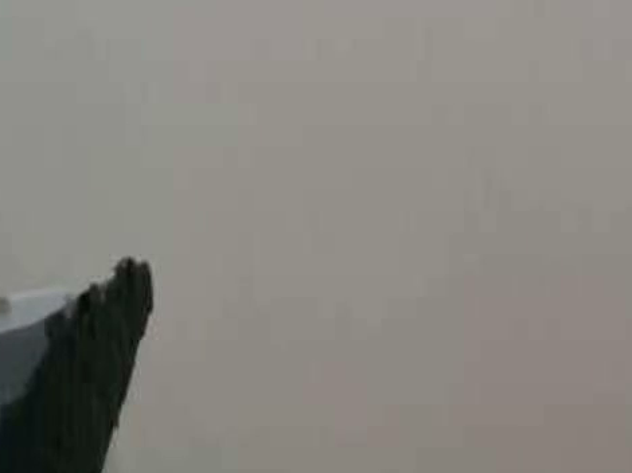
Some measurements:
proximity winner pixel (119, 106) vs pixel (418, 49)	pixel (418, 49)
point-to-point distance pixel (113, 225)–pixel (119, 106) (cm)	15.0
closest between pixel (113, 225) and pixel (545, 425)	pixel (545, 425)
pixel (512, 262) camera range (cm)	84.5
